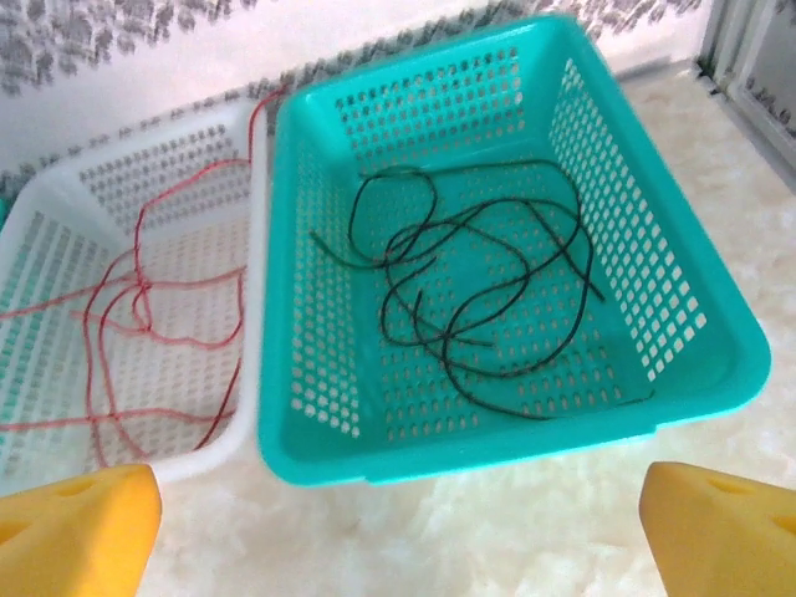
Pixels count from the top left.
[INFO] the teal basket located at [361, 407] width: 26.0 cm
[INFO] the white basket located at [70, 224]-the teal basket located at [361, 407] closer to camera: the teal basket
